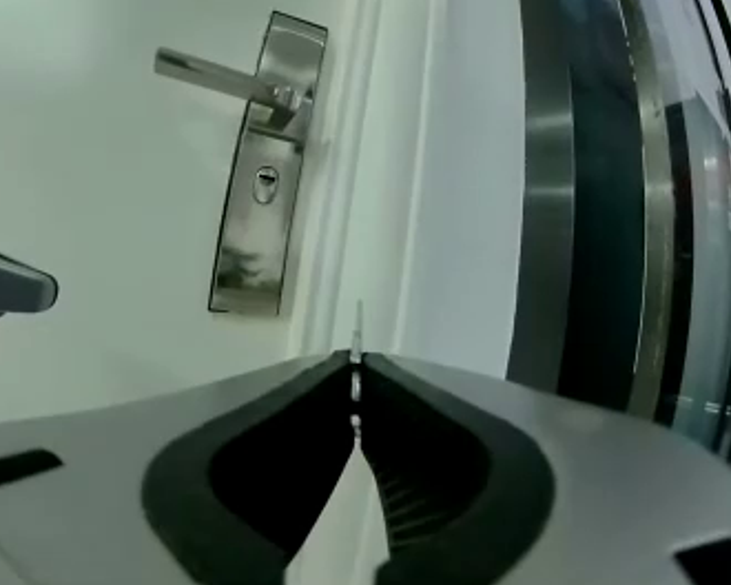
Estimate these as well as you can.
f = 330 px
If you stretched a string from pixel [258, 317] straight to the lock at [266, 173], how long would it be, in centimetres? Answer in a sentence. The lock at [266, 173] lies at a distance from pixel [258, 317] of about 14.6cm.
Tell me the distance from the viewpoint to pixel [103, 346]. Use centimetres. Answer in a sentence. The distance between the lens and pixel [103, 346] is 28.0cm.
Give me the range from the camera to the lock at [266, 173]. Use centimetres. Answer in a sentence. Looking through the camera, the lock at [266, 173] is about 30.8cm away.
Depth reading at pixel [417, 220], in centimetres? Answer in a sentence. The z-distance from the camera to pixel [417, 220] is 34.0cm.
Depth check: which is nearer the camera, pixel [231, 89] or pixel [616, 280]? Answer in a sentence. Between pixel [231, 89] and pixel [616, 280], the lens is nearest to pixel [231, 89].
